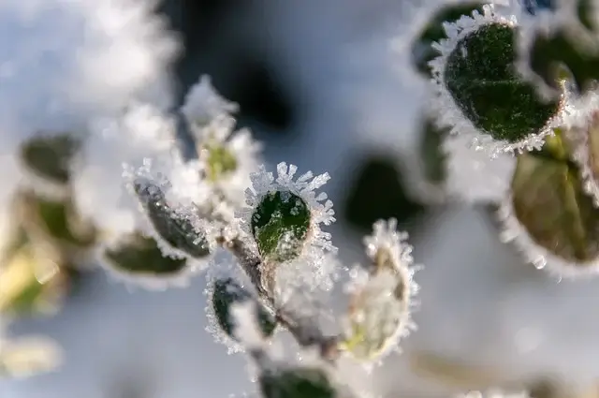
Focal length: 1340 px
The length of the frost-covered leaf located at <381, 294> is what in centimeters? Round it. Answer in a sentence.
It's 2 cm long.
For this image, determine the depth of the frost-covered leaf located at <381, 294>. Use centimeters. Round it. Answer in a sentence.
It's roughly 16 cm from the lens.
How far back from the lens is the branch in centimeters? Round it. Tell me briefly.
Approximately 16 cm.
